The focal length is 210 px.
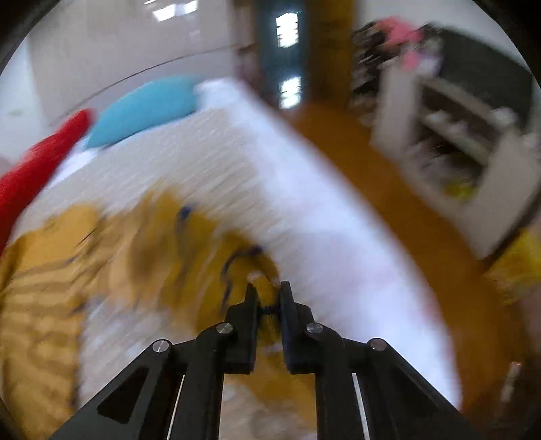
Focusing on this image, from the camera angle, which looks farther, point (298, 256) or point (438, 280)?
point (438, 280)

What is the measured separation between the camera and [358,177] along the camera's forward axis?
47.28 inches

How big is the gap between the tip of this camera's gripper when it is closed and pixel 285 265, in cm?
7.8

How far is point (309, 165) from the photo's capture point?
30.6cm

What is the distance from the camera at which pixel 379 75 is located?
1.16 metres

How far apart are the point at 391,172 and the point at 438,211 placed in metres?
0.44

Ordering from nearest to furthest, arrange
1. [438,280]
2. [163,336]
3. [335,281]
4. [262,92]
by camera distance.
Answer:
[163,336], [335,281], [438,280], [262,92]

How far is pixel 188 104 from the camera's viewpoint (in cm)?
50.2

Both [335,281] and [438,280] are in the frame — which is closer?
[335,281]

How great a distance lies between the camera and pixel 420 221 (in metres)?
0.99

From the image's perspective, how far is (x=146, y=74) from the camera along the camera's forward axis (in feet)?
3.95

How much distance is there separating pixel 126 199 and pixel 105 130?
42.9 centimetres

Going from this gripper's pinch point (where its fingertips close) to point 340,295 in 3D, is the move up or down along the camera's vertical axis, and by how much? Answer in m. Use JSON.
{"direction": "down", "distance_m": 0.024}

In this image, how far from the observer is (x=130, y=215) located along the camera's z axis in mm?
242

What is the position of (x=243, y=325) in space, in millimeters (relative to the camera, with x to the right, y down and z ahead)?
(-10, 40, 82)

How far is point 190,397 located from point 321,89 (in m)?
2.93

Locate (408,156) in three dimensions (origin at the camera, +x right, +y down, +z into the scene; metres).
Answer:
(0.972, -0.522, 1.124)

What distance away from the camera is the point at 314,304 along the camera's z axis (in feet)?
0.59

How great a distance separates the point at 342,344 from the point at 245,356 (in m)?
0.04

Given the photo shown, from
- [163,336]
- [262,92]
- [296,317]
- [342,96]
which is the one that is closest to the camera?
[296,317]

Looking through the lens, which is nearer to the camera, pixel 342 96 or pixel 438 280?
pixel 438 280

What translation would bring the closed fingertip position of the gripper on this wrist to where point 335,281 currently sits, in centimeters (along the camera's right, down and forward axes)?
(6.5, 1.1, 6.3)

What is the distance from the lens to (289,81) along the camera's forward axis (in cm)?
244.0

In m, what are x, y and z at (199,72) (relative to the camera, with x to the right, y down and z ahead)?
(-0.615, -1.434, 1.390)

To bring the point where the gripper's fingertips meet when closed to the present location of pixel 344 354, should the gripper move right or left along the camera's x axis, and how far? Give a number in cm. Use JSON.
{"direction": "right", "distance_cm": 2.6}

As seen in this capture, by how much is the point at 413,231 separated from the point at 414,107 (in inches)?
30.30

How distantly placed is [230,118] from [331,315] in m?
0.44
